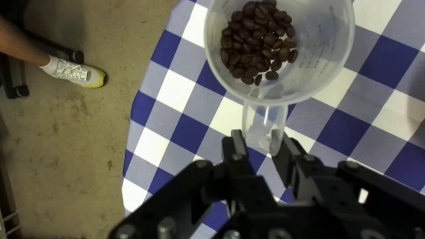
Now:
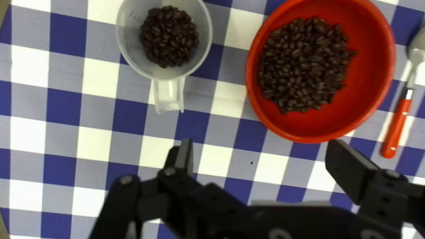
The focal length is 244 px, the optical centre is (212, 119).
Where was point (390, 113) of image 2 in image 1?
out of view
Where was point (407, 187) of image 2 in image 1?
on the gripper
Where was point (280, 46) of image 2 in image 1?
out of view
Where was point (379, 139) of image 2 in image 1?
out of view
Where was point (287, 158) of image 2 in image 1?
out of view
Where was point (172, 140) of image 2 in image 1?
[312, 139]
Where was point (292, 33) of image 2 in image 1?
out of view
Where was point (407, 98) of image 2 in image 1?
out of view
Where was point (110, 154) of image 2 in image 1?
hidden
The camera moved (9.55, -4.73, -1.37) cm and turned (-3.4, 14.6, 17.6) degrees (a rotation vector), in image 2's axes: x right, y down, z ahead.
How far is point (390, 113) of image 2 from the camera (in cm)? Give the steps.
In image 1: out of view, so can't triangulate
Depth by eye ≈ 33.3 cm
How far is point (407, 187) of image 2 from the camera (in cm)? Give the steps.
In image 1: it moves with the camera, so can't triangulate
Depth by eye ≈ 11.2 cm
